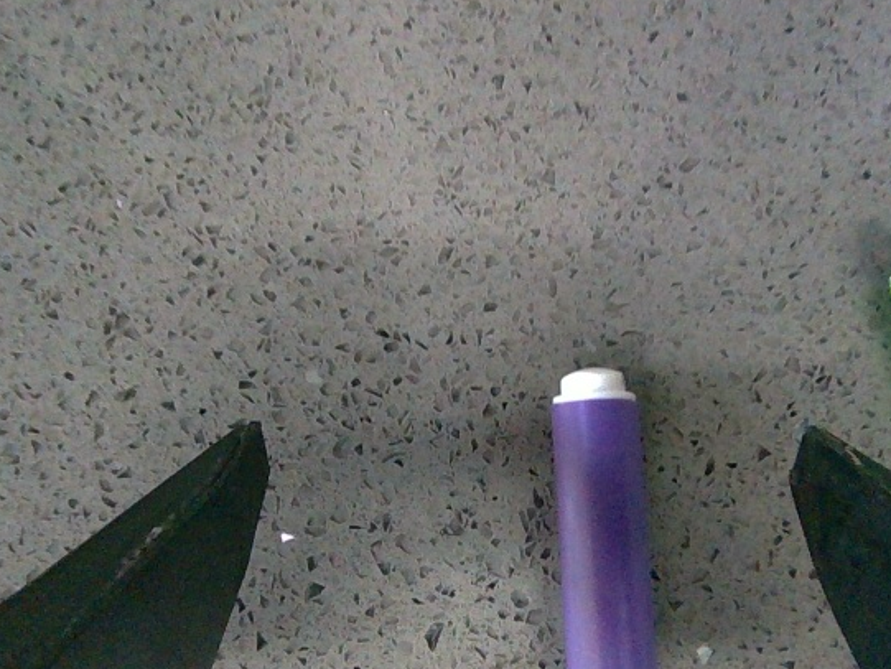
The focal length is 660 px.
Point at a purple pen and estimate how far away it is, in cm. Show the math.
Position in the image: (600, 473)
Edge pixels: (560, 538), (647, 532)
Apparent size = √((647 - 560)² + (538 - 532)²) = 87 px
Physical size ≈ 1.5 cm
Depth = focal length × physical size / apparent size = 660 × 1.5 / 87 = 11.4 cm
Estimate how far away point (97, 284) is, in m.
0.135
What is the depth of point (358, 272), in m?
0.137
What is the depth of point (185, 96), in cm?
14.6
